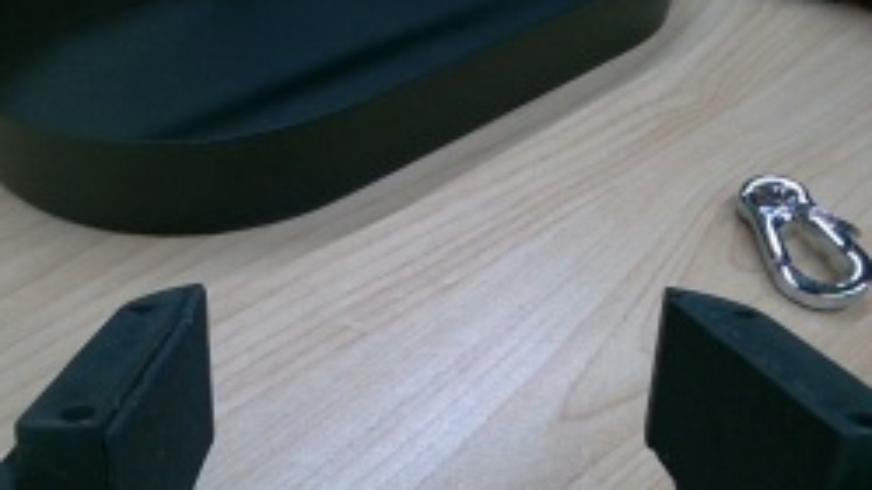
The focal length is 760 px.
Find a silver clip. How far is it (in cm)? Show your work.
Location: (775, 204)
Edges: (766, 259), (841, 221)
Apparent size = √((841 − 766)² + (259 − 221)²) = 84 px
Real size ≈ 2.2 cm
Distance = focal length × real size ÷ apparent size = 760 × 2.2 ÷ 84 = 19.9 cm
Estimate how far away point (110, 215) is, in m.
0.207
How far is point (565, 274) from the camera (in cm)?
20.3
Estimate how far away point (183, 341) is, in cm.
9.0
